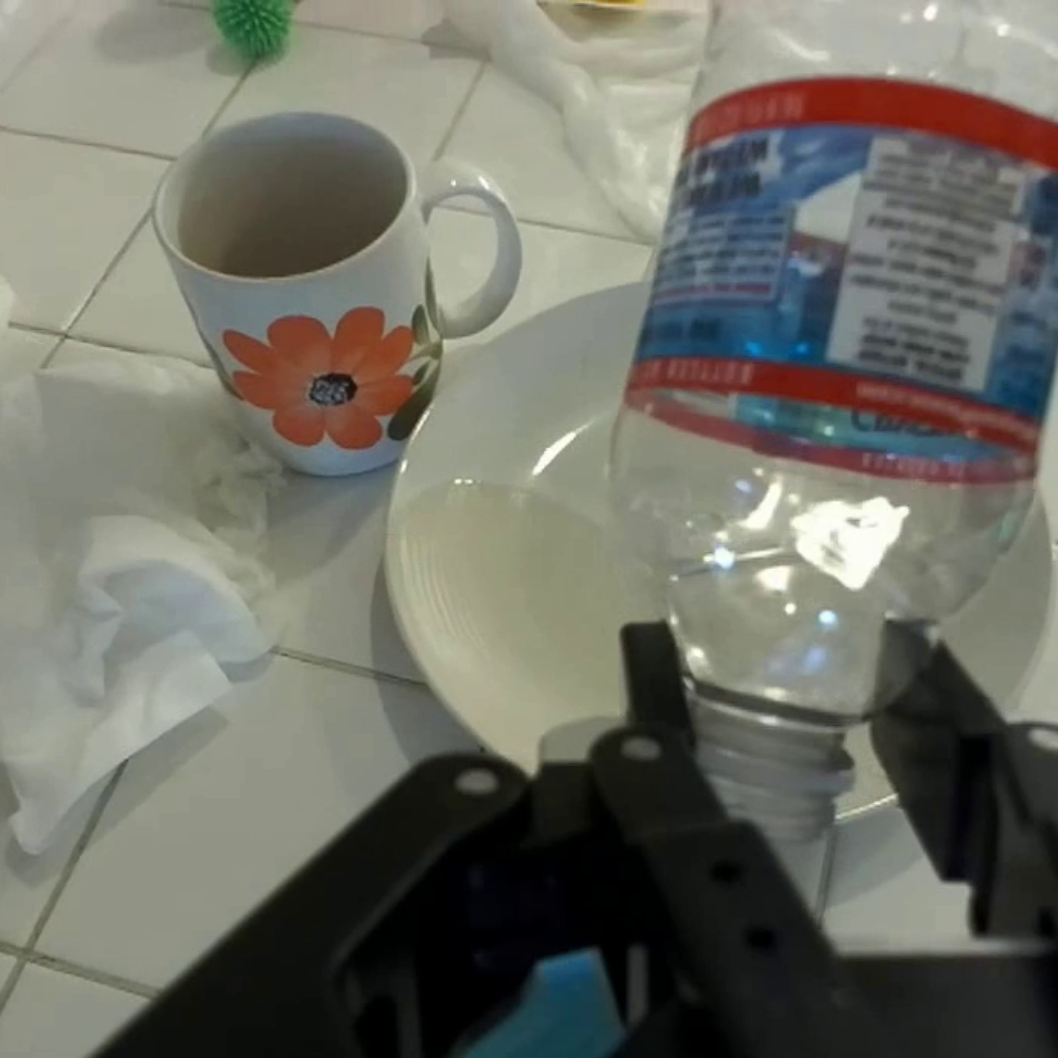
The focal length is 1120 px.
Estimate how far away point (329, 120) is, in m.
0.370
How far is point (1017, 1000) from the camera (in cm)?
9.0
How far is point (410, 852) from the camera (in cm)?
10.6
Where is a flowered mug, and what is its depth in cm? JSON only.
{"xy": [288, 306], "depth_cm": 33.6}
